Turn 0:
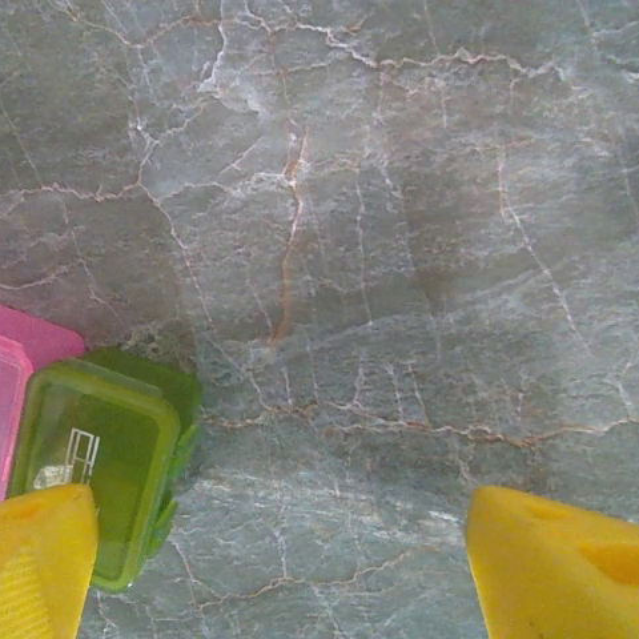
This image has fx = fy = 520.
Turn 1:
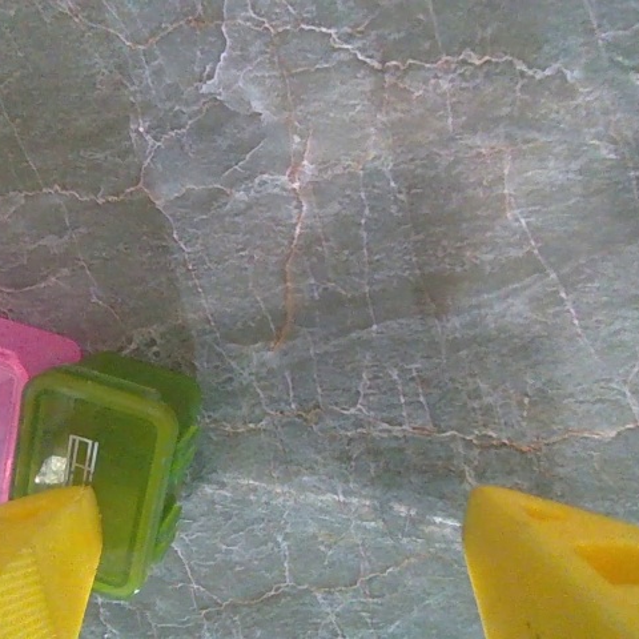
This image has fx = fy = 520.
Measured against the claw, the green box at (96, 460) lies left.
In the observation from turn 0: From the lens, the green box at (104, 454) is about 9.2 cm away.
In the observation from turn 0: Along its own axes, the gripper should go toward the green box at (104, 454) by 3.2 cm to the left and 1.0 cm up.
